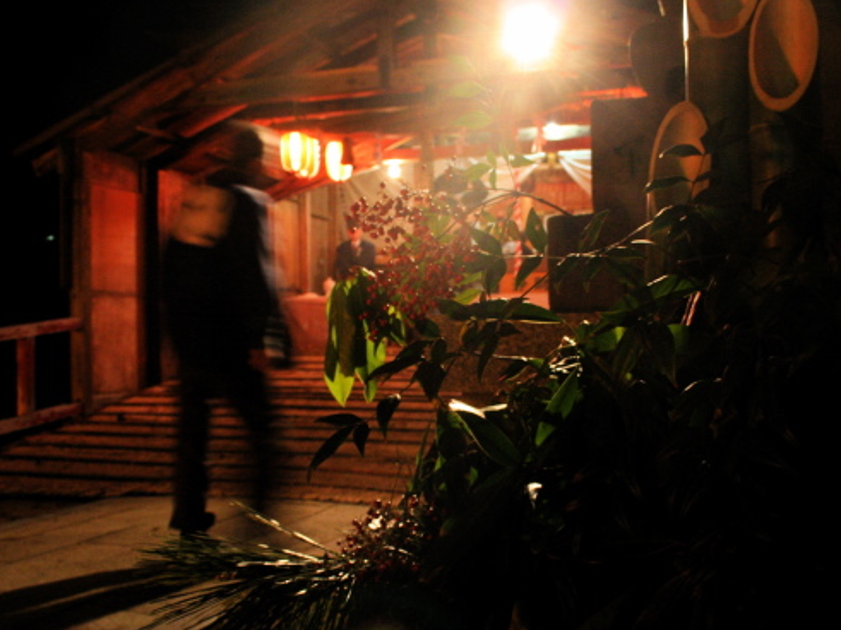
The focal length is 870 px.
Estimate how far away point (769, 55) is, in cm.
199.0
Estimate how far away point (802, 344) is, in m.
1.59
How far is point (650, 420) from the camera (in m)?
1.67
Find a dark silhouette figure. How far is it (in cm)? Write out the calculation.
Pixel: (223, 319)
Edge pixels: (202, 531), (233, 127)
Apparent size = √((233 − 202)² + (531 − 127)²) = 405 px
True size ≈ 154.7 cm
Depth = focal length × true size / apparent size = 870 × 154.7 / 405 = 332.3 cm
